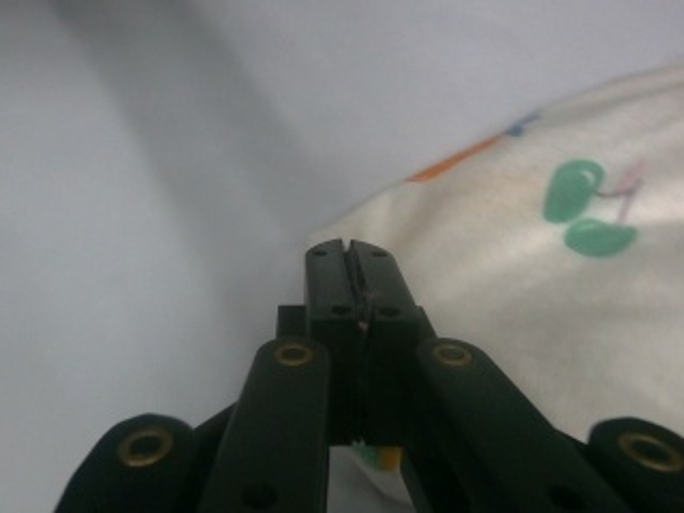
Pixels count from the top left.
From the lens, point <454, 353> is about 7.3 centimeters away.
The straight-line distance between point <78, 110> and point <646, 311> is 16.1 centimeters.
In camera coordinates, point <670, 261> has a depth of 12.2 centimeters.
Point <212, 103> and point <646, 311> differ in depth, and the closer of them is point <646, 311>.
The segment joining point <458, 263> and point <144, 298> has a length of 7.7 centimeters.
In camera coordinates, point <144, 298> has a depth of 11.3 centimeters.
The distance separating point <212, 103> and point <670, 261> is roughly 13.2 centimeters.
